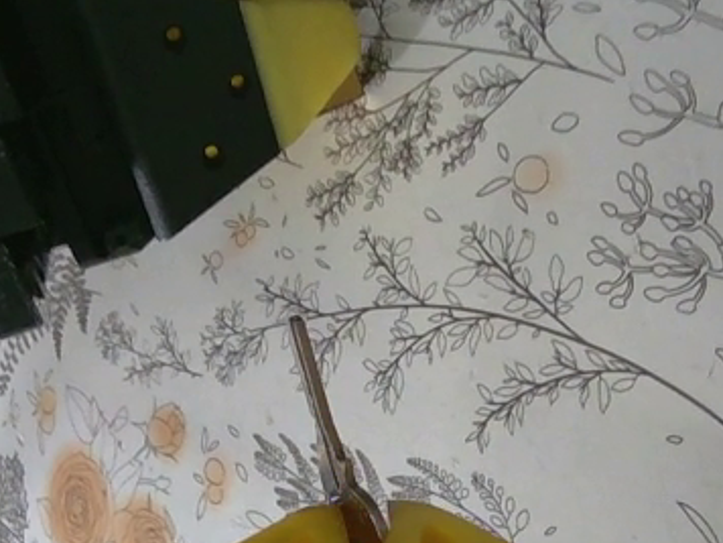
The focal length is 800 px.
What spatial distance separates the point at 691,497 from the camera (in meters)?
0.15

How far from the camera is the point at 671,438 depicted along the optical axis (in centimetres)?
15.9

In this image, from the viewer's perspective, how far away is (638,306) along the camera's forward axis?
0.540ft

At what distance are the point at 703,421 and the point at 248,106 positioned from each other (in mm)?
115

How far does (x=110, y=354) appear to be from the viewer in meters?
0.28

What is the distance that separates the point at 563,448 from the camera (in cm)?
17.2

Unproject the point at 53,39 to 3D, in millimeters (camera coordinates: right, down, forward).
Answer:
(-64, -48, 161)

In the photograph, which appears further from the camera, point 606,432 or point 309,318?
point 309,318

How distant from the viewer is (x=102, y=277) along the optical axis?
0.29 m

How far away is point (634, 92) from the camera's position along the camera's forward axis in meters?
0.17

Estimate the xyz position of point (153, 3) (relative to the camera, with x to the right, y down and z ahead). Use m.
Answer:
(-0.043, -0.056, 0.162)

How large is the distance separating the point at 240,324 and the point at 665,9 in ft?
0.47

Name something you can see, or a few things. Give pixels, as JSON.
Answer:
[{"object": "key", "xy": [321, 421]}]

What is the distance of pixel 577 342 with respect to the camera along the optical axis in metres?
0.17

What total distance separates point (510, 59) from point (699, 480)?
0.10 metres

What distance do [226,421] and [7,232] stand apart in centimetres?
10.4

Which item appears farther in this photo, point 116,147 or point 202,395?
point 202,395
